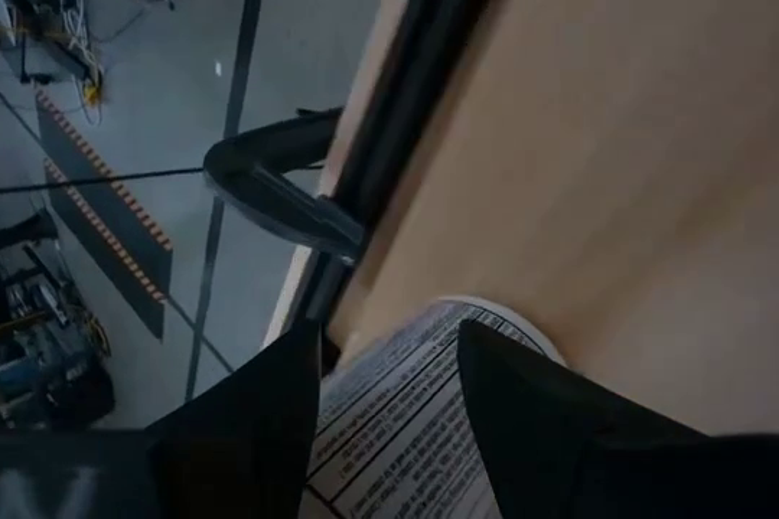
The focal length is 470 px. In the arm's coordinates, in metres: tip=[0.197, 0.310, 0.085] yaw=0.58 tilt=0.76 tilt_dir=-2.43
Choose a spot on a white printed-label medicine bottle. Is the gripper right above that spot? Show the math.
White printed-label medicine bottle: pixel (417, 411)
Spot straight below the gripper: (500, 275)
Offset right in the image ≈ 0.008 m, after correcting for the viewing angle (in raw pixels, the point is left of the landing spot)
Offset up in the image ≈ -0.015 m
Image right, in the arm's axes = (cos(yaw), sin(yaw)) = (cos(0.58), sin(0.58)) = (0.836, 0.548)
Image up, in the arm's axes = (-sin(yaw), cos(yaw)) = (-0.548, 0.836)
Move = offset right * image right + offset up * image up = 0.008 * (0.836, 0.548) + (-0.015) * (-0.548, 0.836) = (0.015, -0.008) m
Goal = tip + move = (0.197, 0.310) + (0.015, -0.008) = (0.212, 0.302) m
Distance to move = sqrt(0.015^2 + (-0.008)^2) = 0.017 m
Lined up (within 0.02 m)? 0.017 < 0.02, so yes
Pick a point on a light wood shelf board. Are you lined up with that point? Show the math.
Light wood shelf board: pixel (612, 188)
Spot straight below the gripper: (500, 275)
Offset right in the image ≈ 0.026 m
Offset up in the image ≈ 0.032 m
Image right, in the arm's axes = (cos(yaw), sin(yaw)) = (cos(0.58), sin(0.58)) = (0.836, 0.548)
Image up, in the arm's axes = (-sin(yaw), cos(yaw)) = (-0.548, 0.836)
Move = offset right * image right + offset up * image up = 0.026 * (0.836, 0.548) + 0.032 * (-0.548, 0.836) = (0.004, 0.041) m
Goal = tip + move = (0.197, 0.310) + (0.004, 0.041) = (0.201, 0.351) m
Distance to move = sqrt(0.004^2 + 0.041^2) = 0.041 m
Lined up (within 0.02 m)? 0.041 >= 0.02, so no
